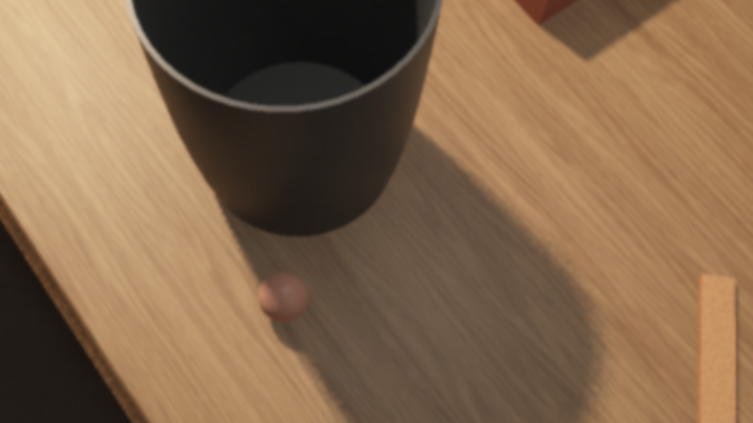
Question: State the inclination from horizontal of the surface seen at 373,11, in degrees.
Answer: 87

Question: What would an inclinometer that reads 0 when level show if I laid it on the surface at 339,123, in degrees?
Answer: 90

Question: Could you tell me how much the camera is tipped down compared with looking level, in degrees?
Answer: 66

